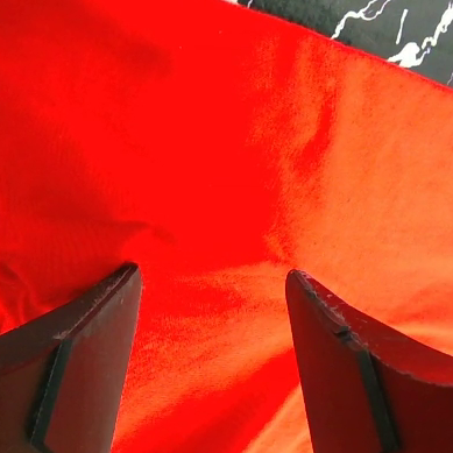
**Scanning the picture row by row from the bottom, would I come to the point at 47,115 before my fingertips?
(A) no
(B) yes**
(A)

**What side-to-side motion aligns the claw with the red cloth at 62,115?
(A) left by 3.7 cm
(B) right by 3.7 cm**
(A)

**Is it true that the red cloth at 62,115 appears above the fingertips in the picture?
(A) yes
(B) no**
(A)

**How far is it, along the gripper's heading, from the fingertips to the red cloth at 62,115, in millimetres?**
12 mm

